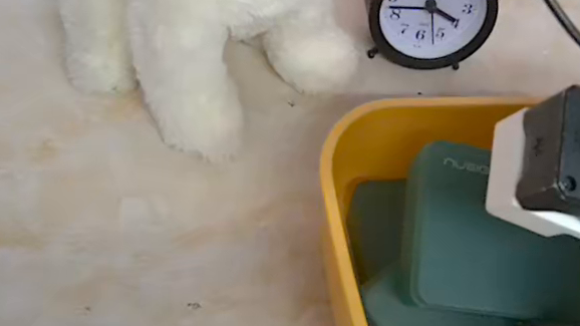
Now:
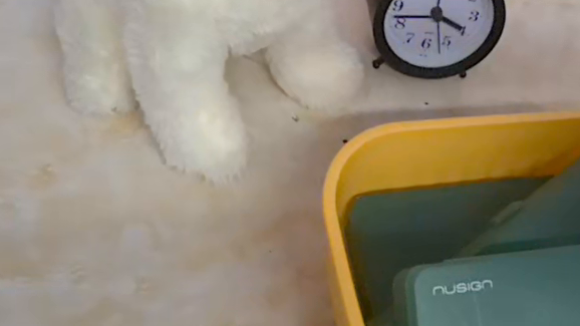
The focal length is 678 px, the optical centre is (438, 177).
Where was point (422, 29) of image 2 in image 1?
[417, 20]
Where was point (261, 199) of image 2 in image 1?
[257, 179]
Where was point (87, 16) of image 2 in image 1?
out of view
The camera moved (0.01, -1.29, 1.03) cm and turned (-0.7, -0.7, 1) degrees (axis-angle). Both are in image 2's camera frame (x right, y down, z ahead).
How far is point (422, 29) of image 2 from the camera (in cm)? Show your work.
Match in image 1: (417, 20)
Lens distortion: small, but non-square pixels can throw off triangulation
Depth by eye ≈ 43.4 cm
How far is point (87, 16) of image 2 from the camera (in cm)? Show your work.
Match in image 1: out of view, so can't triangulate
Depth by eye ≈ 34.1 cm
